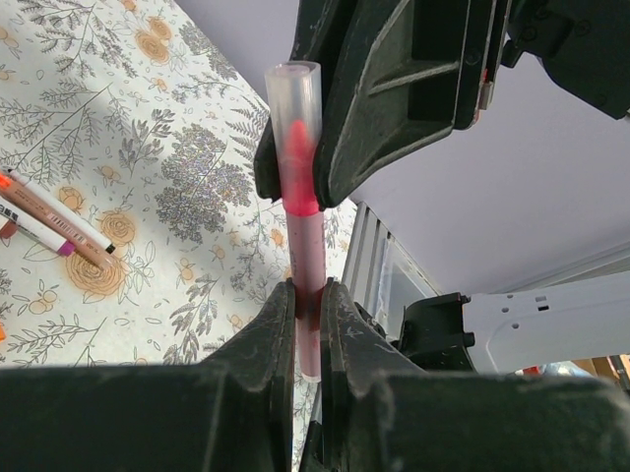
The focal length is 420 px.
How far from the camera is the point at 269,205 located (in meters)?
0.50

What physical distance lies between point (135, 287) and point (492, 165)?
51.8 centimetres

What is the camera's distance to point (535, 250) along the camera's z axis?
2.276ft

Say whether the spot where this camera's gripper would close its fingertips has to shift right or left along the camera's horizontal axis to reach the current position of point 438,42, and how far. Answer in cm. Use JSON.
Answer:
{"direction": "right", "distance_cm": 4.3}

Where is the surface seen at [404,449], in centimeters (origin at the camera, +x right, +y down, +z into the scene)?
(0.6, 1.5, 3.0)

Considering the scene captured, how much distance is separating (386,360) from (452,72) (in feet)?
0.36

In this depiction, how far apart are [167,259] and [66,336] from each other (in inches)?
4.10

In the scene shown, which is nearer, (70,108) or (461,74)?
(461,74)

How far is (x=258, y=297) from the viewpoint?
1.375ft

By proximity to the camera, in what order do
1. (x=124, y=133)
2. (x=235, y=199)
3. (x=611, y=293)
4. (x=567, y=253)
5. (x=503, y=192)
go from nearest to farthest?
(x=611, y=293)
(x=124, y=133)
(x=235, y=199)
(x=503, y=192)
(x=567, y=253)

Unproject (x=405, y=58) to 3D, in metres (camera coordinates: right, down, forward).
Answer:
(0.030, -0.060, 0.142)

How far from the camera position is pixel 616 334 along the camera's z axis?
0.32 meters

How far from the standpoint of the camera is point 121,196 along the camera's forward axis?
1.151 ft

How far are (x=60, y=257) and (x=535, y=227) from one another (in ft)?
2.13

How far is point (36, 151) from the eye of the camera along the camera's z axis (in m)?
0.31

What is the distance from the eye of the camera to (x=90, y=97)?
0.37 metres

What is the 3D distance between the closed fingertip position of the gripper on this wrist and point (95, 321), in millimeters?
209

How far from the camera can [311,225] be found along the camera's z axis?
118mm

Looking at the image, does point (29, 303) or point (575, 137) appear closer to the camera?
point (29, 303)

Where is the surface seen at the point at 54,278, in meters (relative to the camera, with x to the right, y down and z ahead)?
(-0.173, 0.029, 0.281)

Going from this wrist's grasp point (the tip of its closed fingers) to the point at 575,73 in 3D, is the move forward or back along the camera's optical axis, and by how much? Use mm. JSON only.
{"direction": "forward", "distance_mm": 56}

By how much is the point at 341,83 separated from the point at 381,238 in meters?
0.59

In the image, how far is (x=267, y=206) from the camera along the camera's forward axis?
496mm

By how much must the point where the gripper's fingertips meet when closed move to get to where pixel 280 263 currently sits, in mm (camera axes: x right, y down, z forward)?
(-38, 10, 319)

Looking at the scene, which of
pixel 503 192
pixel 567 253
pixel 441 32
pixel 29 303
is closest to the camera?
pixel 441 32

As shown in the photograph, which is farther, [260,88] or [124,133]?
[260,88]

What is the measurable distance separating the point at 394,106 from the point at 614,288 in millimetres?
295
